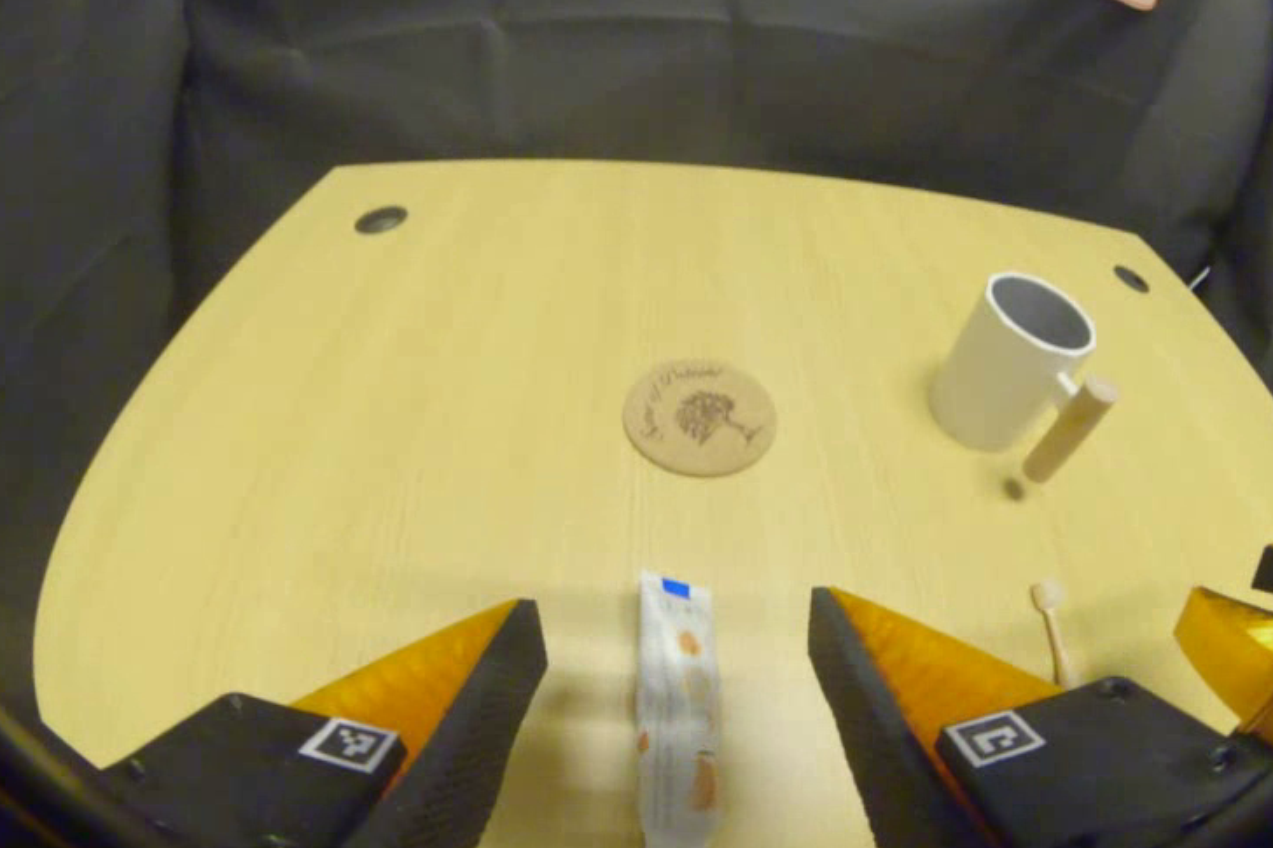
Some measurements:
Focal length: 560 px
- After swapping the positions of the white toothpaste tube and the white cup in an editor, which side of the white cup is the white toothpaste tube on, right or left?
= right
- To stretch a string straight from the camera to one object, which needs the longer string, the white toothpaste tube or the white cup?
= the white cup
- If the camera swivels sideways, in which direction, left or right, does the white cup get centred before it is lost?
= right
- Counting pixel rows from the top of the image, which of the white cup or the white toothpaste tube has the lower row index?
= the white cup
